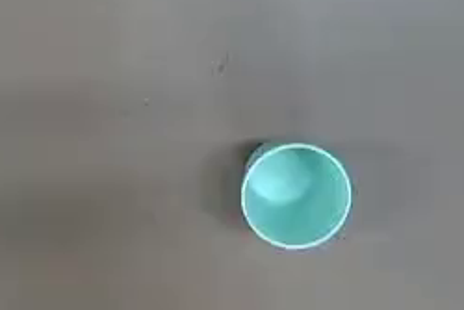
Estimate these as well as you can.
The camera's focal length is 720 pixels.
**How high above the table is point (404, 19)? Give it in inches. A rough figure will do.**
Around 0 in.

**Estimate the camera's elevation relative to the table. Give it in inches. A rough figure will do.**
Around 23 in.

